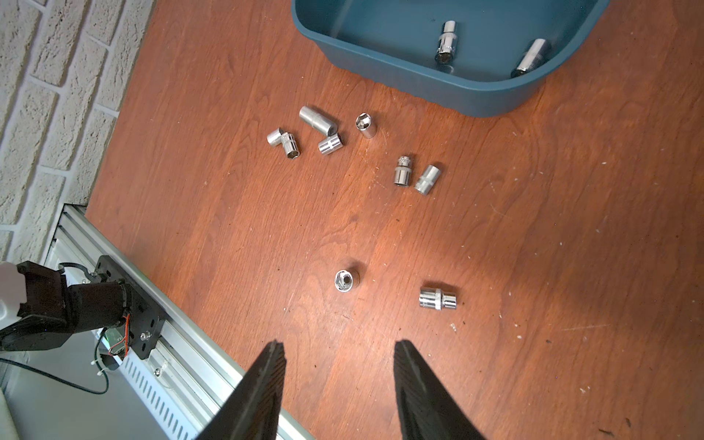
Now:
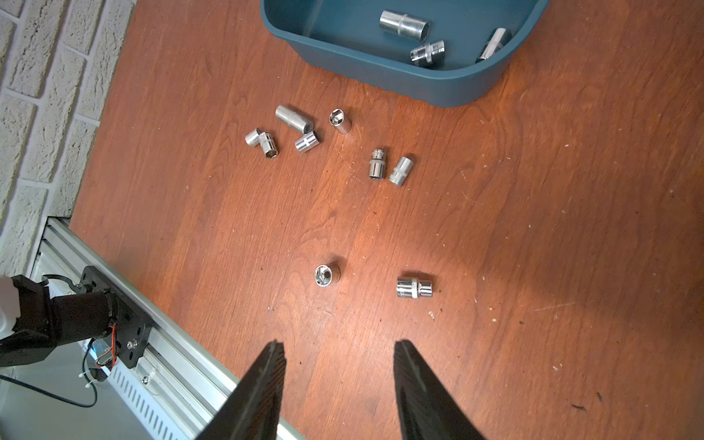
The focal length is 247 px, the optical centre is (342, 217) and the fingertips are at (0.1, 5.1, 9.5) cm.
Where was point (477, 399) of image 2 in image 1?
[498, 415]
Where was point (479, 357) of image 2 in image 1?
[501, 373]
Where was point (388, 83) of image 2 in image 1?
[418, 89]
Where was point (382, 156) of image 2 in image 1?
[408, 163]
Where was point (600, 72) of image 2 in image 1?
[644, 89]
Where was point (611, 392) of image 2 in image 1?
[641, 419]
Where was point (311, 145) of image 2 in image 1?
[335, 148]
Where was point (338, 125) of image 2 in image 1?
[364, 129]
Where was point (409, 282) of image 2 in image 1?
[433, 293]
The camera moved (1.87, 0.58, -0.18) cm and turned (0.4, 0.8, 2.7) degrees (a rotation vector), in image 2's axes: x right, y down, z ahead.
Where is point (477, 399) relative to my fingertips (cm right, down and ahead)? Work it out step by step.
In image 1: (498, 415)
Lens distortion: small
With the camera's turn undone = (498, 415) rotated by (-0.4, -0.8, -2.7) degrees = (503, 409)
Shift in x = 503 - 477 = 26 px
Pixels from centre = 503 - 342 = 161 px
Depth = (focal length × move right - pixels from centre × move ahead) / shift = (247 × 1.87 - 161 × (-0.18)) / 26 = (461.89 - (-28.98)) / 26 = 490.87 / 26 = 18.9 cm
Right of the camera ≈ 10.4 cm
Down from the camera ≈ 13.0 cm
Offset = (right, down, depth) - fingertips = (10.4, 13.0, 18.9) - (0.1, 5.1, 9.5) = (10.3, 7.9, 9.4) cm
Would closing now pinch that exact spot? no
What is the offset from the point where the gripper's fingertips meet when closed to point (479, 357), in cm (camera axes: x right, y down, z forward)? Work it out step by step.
In image 1: (501, 373)
Lens distortion: small
With the camera's turn undone = (501, 373) rotated by (-0.4, -0.8, -2.7) degrees = (504, 366)
Shift in x = 504 - 479 = 25 px
Pixels from centre = 504 - 342 = 162 px
Depth = (focal length × move right - pixels from centre × move ahead) / shift = (247 × 1.87 - 162 × (-0.18)) / 25 = (461.89 - (-29.16)) / 25 = 491.05 / 25 = 19.6 cm
Right of the camera ≈ 10.9 cm
Down from the camera ≈ 10.4 cm
Offset = (right, down, depth) - fingertips = (10.9, 10.4, 19.6) - (0.1, 5.1, 9.5) = (10.8, 5.3, 10.1) cm
Would closing now pinch that exact spot? no
